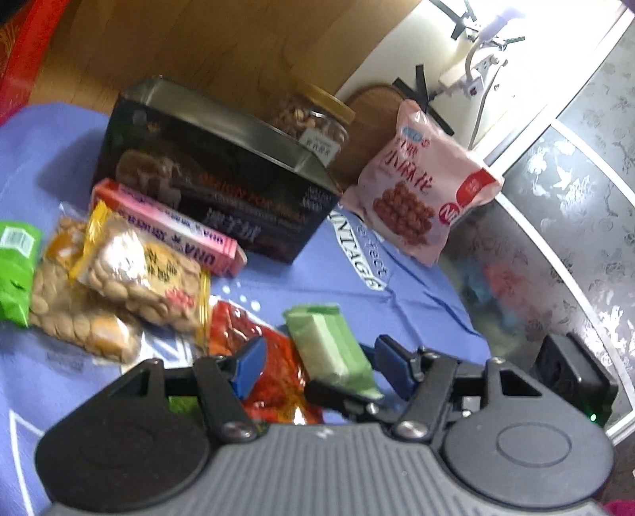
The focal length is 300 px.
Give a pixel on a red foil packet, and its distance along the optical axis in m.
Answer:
(274,364), 0.177 m

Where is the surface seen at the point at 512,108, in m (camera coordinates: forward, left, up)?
(0.566, -0.492, 0.429)

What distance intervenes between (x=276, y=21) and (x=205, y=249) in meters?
0.319

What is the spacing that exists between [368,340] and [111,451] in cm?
25.9

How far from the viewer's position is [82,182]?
171 millimetres

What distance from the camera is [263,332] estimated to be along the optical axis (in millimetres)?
193

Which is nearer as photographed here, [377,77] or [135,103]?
[135,103]

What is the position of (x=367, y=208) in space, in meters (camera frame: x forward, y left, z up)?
(0.524, -0.077, 0.115)

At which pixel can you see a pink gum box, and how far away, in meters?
[166,226], 0.180 meters

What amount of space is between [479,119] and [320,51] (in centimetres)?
44.1

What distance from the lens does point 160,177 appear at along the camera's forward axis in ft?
0.614

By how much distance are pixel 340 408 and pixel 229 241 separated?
14.2 centimetres

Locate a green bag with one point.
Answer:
(15, 270)

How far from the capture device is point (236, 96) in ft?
1.145

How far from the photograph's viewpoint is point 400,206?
19.48 inches

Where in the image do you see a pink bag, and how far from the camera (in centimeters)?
(420, 186), 46.9 centimeters

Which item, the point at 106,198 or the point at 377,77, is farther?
the point at 377,77

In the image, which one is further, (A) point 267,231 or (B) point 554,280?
(B) point 554,280

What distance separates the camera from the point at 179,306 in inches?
5.93

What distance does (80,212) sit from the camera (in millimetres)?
151

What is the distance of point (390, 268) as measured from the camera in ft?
1.413
